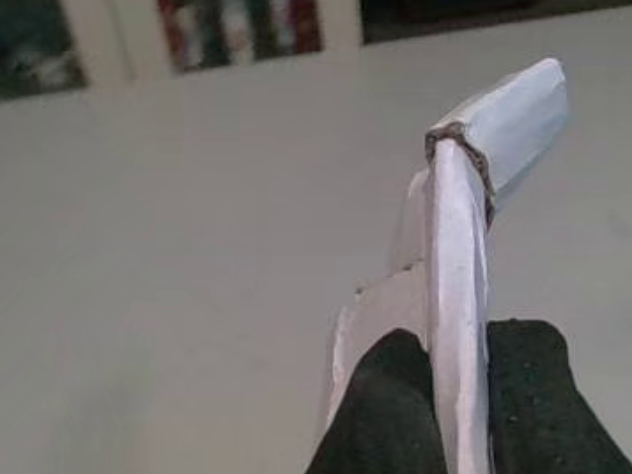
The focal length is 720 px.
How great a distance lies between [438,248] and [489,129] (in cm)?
2.4

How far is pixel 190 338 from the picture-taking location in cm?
34.6

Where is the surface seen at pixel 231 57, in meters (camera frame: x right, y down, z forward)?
(-0.128, -0.276, 1.174)

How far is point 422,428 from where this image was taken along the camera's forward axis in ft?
0.225

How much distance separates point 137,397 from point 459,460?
0.267 metres

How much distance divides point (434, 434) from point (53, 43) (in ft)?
3.822

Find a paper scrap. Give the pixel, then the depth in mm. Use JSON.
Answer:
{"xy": [480, 218], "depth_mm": 94}

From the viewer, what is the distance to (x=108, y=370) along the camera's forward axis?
0.334 metres

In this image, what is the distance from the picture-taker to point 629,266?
33.5cm

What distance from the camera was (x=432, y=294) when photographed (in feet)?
0.279

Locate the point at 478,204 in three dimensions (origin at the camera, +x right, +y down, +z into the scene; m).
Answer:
(0.022, -0.004, 0.097)

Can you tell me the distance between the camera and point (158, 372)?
12.87 inches

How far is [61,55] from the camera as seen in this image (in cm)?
113.8

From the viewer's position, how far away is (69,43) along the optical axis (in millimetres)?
1096
